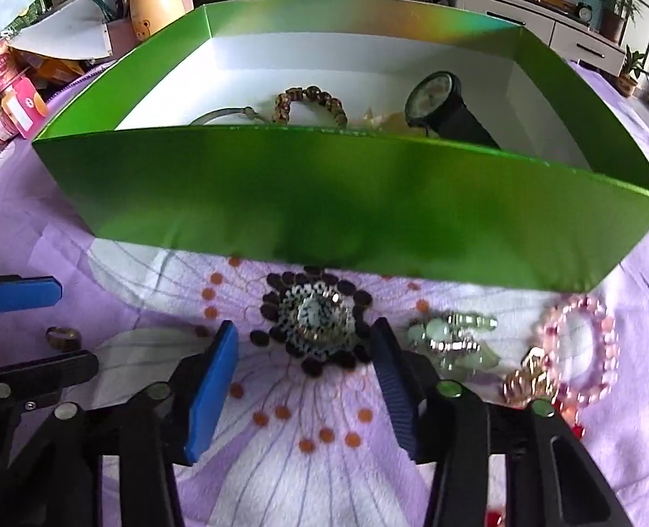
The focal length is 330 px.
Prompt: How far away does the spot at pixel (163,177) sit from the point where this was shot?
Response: Roughly 10.8 cm.

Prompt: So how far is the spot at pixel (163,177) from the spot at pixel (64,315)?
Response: Roughly 9.8 cm in a straight line.

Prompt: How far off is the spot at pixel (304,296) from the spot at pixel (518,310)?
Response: Somewhere around 10.0 cm.

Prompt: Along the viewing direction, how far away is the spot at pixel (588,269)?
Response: Depth: 11.7 cm.

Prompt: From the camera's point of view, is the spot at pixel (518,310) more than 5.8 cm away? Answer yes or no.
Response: yes

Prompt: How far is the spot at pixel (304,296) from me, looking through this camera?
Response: About 14.1 cm from the camera.

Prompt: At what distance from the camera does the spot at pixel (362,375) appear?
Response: That's 12.2 cm.

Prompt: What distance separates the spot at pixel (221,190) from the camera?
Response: Roughly 11.1 cm.

